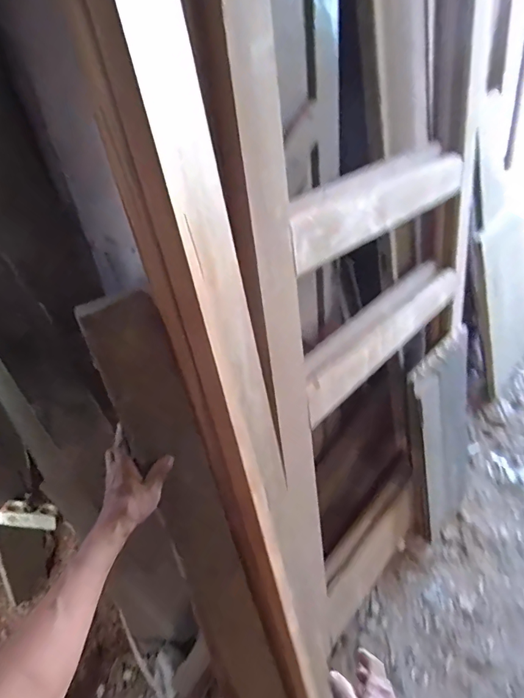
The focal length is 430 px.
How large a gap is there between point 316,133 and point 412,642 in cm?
143.8

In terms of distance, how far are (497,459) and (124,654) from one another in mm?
1530

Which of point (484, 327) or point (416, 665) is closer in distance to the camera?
point (416, 665)

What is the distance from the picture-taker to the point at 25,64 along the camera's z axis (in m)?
0.498

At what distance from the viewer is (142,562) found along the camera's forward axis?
4.060ft

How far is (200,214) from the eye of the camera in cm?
53.0

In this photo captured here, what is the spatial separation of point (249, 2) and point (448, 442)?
55.11 inches

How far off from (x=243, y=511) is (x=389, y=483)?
848 mm

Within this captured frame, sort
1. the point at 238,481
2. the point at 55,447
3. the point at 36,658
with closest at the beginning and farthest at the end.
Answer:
the point at 36,658 → the point at 238,481 → the point at 55,447

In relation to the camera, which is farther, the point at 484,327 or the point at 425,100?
the point at 484,327

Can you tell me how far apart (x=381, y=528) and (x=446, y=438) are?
397mm

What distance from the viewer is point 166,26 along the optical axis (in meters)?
0.458

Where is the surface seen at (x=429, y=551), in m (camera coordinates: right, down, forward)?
(0.574, 0.697, 1.466)

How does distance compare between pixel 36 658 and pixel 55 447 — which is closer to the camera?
pixel 36 658

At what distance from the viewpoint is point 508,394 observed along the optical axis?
1994 mm

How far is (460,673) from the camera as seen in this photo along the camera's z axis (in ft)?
4.092

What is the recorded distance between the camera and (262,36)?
0.562 metres

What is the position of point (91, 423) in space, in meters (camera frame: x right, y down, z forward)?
(-0.340, 0.150, 0.846)

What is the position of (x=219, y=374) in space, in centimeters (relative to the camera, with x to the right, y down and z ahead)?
(-5.8, 3.6, 59.2)

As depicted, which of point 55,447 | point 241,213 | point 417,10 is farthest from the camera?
point 417,10

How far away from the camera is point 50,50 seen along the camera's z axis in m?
0.477

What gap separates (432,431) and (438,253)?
582mm

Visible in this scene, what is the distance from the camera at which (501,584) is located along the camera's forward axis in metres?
1.431
